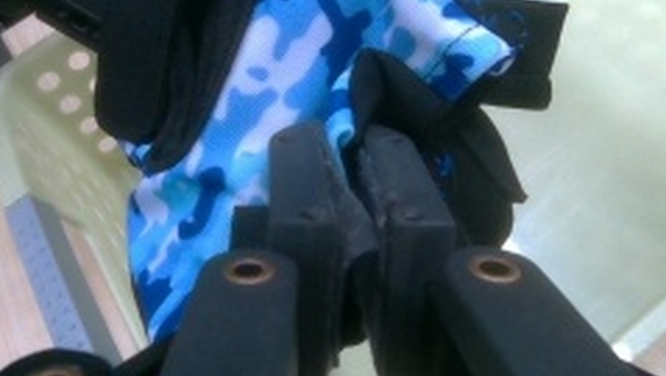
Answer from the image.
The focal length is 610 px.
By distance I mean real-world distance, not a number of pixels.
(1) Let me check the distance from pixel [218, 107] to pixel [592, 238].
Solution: 157 millimetres
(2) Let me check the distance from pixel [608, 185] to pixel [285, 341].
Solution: 210 millimetres
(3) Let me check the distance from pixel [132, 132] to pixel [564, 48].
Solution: 199 millimetres
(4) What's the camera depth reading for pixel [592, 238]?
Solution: 231 millimetres
